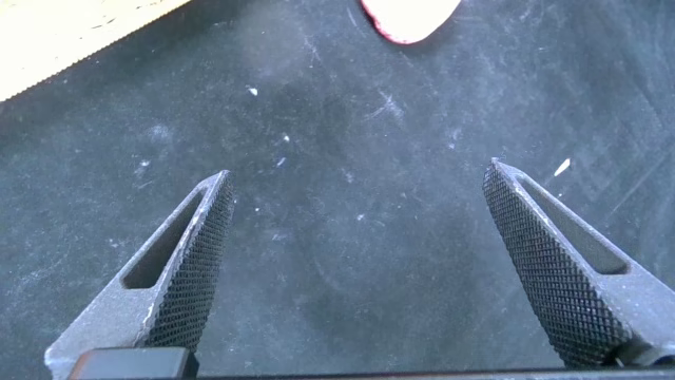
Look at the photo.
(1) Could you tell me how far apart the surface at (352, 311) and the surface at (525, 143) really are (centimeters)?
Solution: My estimate is 19.9 cm.
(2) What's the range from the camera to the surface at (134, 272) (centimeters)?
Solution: It's about 8.1 cm away.
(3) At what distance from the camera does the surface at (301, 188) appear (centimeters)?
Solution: I'd say 22.5 cm.
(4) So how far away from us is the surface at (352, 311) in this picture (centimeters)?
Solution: The surface at (352, 311) sits about 22.7 cm away.
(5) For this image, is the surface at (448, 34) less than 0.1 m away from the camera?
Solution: no
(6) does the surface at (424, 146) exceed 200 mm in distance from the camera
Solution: yes
